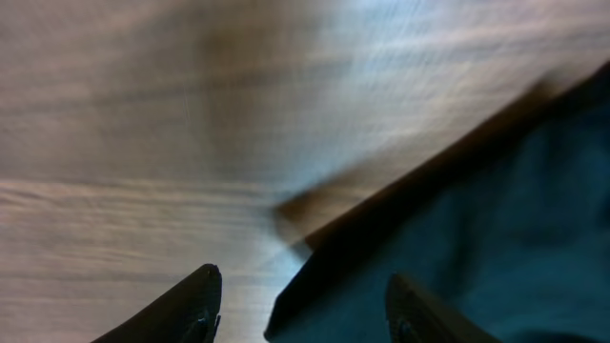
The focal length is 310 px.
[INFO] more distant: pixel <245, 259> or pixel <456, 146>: Pixel <245, 259>
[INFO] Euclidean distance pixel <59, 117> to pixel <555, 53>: 25 centimeters
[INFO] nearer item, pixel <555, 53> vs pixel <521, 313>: Pixel <555, 53>
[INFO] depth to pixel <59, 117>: 16 centimeters
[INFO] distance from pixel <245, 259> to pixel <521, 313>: 20 centimeters
